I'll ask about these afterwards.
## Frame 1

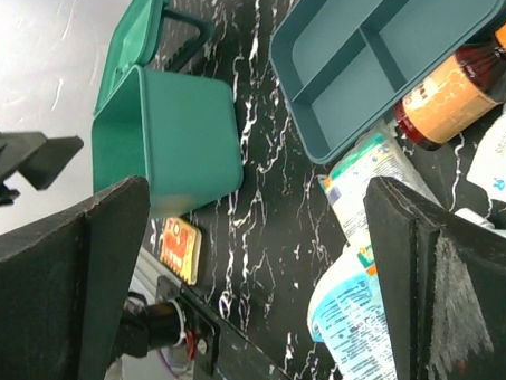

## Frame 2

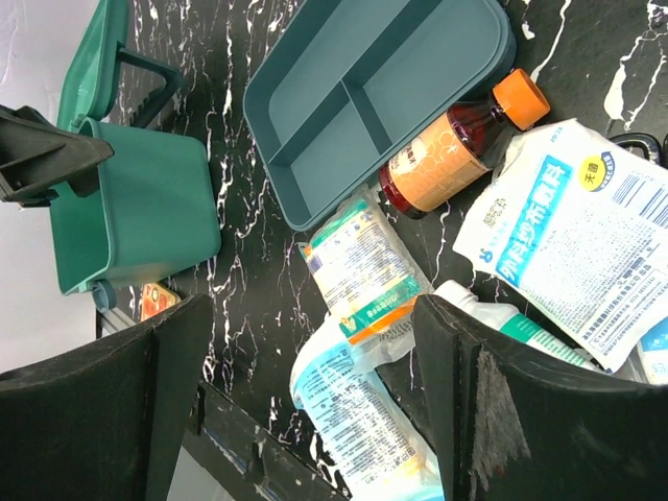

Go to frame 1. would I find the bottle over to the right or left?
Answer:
right
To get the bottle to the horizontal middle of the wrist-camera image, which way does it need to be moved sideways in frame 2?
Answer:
left
